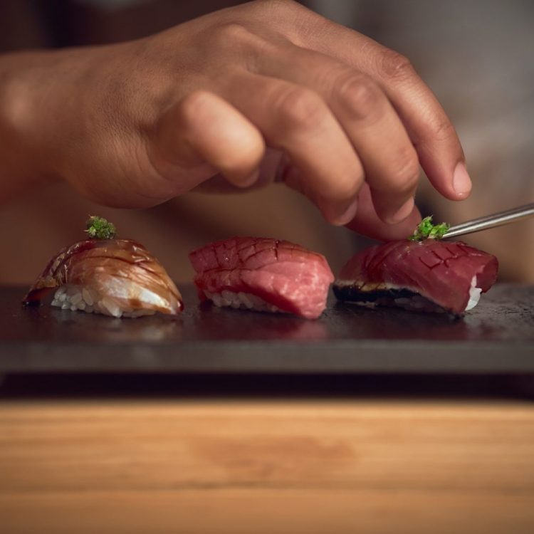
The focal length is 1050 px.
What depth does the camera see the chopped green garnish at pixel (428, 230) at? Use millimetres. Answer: About 407 millimeters.
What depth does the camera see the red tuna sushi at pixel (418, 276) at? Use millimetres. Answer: About 387 millimeters.
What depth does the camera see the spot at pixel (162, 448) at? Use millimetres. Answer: About 297 millimeters.
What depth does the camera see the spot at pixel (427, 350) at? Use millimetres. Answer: About 310 millimeters.
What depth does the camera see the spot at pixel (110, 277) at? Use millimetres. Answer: About 372 millimeters.
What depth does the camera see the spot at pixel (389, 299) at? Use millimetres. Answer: About 401 millimeters.
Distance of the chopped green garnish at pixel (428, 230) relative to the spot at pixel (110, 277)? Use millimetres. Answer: About 125 millimeters.
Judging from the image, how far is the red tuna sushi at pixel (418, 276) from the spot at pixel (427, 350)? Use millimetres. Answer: About 80 millimeters.
